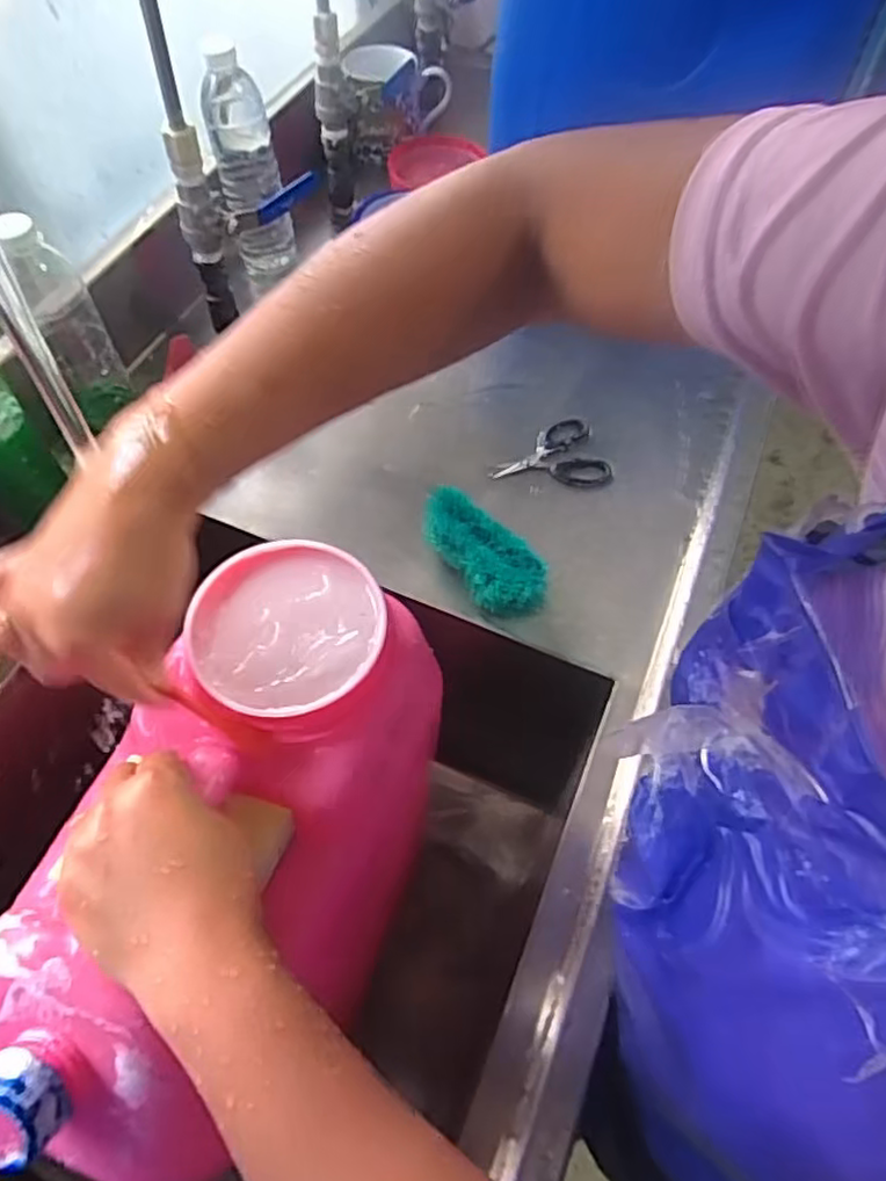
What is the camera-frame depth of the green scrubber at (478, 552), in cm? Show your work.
Opposite edges: (432, 490), (535, 613)
Actual size parallel to the image plane ≈ 13.2 cm
Size in the image = √((535 − 432)² + (613 − 490)²) = 160 px
Focal length ≈ 740 px
Depth = focal length × actual size ÷ size in the image = 740 × 13.2 ÷ 160 = 61.0 cm
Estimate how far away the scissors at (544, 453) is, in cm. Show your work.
Opposite edges: (495, 469), (611, 482)
Actual size parallel to the image plane ≈ 10.9 cm
Size in the image = √((611 − 495)² + (482 − 469)²) = 117 px
Depth = focal length × actual size ÷ size in the image = 740 × 10.9 ÷ 117 = 68.9 cm
